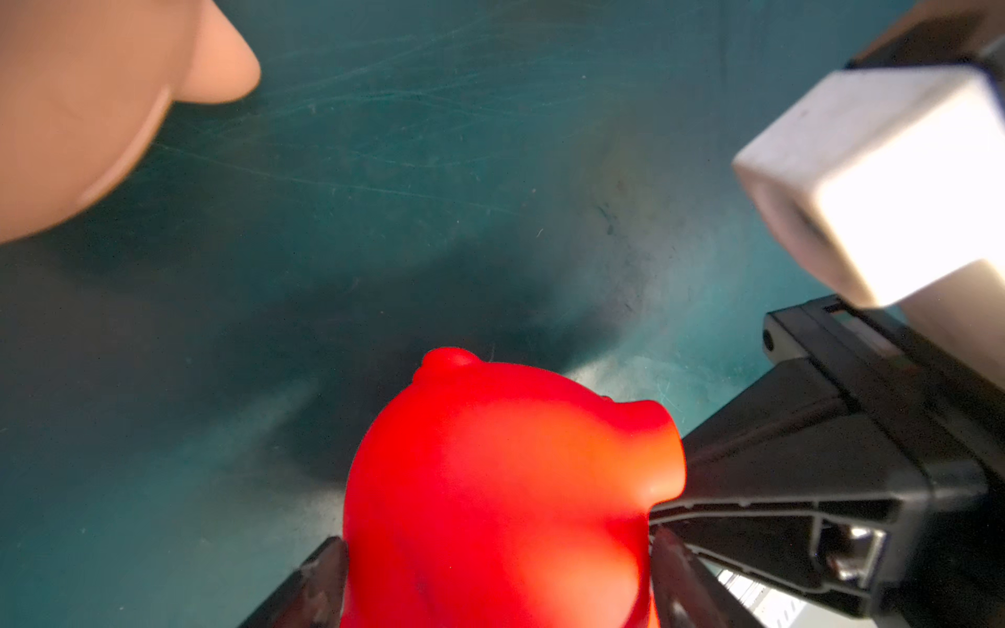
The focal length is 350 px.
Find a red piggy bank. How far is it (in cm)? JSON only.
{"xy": [511, 476], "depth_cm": 8.8}
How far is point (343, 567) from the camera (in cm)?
8.7
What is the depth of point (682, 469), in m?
0.101
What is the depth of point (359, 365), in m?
0.146
